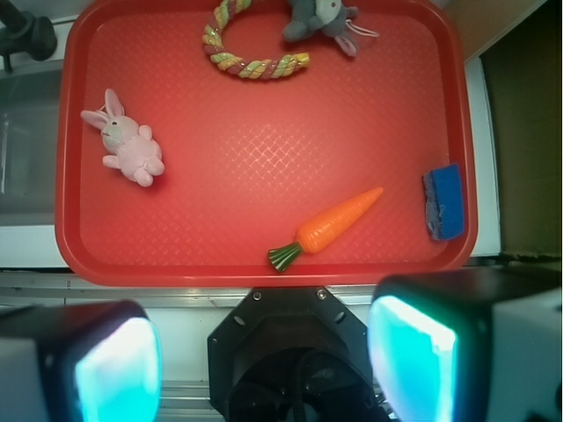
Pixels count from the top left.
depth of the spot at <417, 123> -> 286 millimeters
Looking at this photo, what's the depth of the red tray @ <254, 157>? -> 280 millimeters
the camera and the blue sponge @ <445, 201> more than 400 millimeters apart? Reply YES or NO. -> NO
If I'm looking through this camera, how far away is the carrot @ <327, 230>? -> 263 millimeters
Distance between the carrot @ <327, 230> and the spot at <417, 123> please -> 146 millimeters
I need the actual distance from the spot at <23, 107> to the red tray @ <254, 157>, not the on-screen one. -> 252 millimeters
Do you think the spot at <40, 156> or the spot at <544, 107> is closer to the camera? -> the spot at <544, 107>
